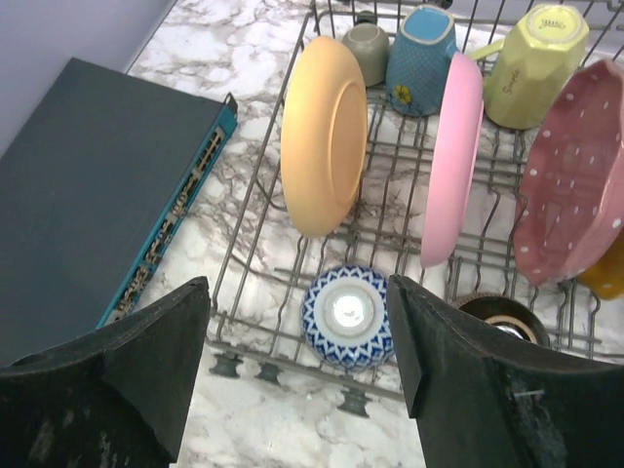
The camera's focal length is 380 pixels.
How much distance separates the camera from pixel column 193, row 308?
~13.1 cm

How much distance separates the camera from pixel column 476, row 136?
~28.9 cm

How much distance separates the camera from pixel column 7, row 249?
~49.3 cm

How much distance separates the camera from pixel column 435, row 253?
~31.9 cm

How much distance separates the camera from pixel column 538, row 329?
~34.7 cm

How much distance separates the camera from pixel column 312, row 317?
~38.6 cm

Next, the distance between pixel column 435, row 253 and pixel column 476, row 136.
~9.8 cm

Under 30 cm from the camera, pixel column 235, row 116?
No

